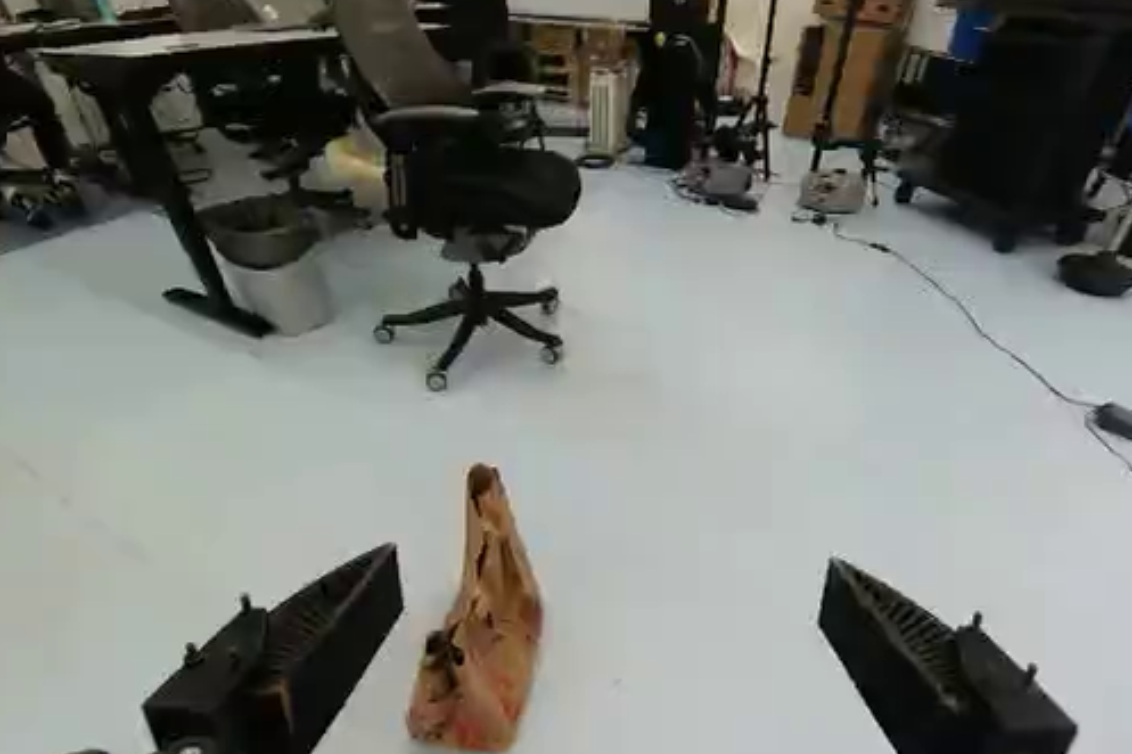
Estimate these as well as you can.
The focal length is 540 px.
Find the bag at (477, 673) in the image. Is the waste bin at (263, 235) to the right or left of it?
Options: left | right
left
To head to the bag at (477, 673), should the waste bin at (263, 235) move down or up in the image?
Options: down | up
down
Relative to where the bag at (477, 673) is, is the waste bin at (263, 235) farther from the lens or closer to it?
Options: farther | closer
farther
